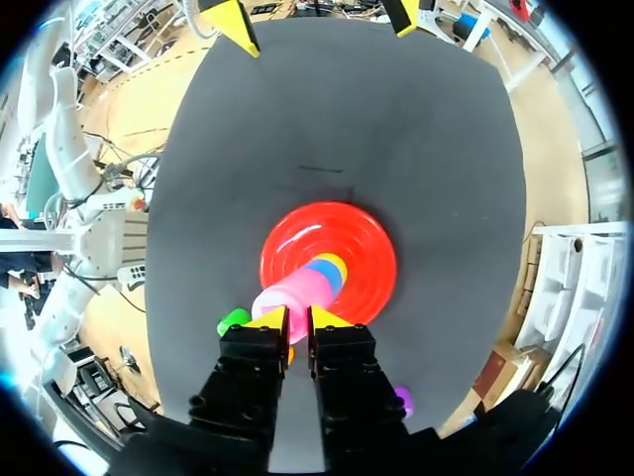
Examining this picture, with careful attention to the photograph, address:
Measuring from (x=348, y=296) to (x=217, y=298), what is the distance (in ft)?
0.636

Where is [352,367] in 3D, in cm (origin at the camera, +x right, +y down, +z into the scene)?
(1.8, 5.2, 6.7)

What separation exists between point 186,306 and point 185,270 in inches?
2.59

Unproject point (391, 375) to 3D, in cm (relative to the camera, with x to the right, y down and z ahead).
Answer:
(13.3, 22.1, 24.7)

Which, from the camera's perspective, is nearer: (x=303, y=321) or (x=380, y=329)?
(x=303, y=321)

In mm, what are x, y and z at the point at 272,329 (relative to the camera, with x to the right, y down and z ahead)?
(-15, 44, 86)

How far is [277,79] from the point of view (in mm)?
274

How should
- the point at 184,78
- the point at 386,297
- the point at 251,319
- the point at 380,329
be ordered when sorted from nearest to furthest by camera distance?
the point at 386,297
the point at 380,329
the point at 251,319
the point at 184,78

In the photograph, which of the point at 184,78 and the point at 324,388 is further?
the point at 184,78

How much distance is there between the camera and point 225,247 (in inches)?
11.25

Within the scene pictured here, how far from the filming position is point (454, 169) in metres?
0.233

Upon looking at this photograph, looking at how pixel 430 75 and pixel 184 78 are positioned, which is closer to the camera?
pixel 430 75

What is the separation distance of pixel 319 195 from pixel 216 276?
0.621ft

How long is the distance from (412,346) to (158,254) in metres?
0.446

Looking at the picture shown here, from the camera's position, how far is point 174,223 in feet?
0.991

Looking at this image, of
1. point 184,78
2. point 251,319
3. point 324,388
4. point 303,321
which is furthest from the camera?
point 184,78

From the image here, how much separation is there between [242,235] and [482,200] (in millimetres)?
358

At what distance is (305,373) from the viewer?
0.880ft

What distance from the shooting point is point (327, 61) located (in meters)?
0.261

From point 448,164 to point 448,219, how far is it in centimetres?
8.0

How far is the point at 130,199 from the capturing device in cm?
37.3

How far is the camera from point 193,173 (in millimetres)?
296

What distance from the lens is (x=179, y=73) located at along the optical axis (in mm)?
1143
